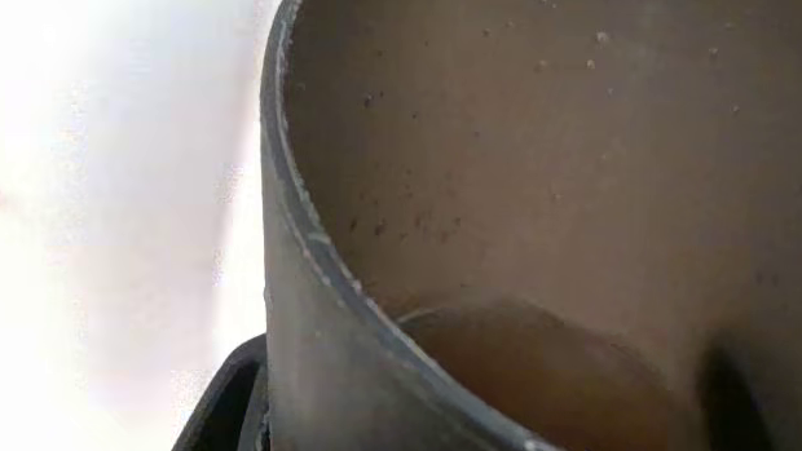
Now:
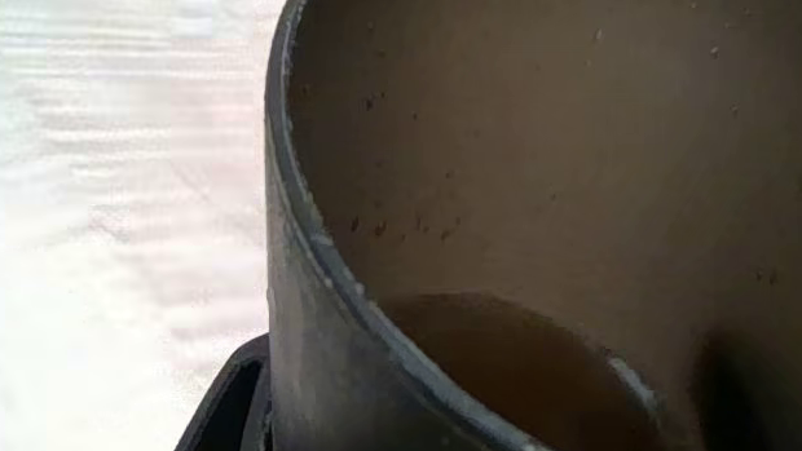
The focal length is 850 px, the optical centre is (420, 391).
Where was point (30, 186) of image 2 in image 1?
out of view
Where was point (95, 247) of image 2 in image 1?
out of view
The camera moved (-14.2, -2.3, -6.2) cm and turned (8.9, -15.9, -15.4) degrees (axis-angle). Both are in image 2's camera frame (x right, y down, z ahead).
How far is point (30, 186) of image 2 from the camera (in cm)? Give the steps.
In image 1: out of view, so can't triangulate
Depth ≈ 37.6 cm
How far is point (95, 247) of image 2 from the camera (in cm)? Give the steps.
In image 1: out of view, so can't triangulate
Depth ≈ 35.9 cm
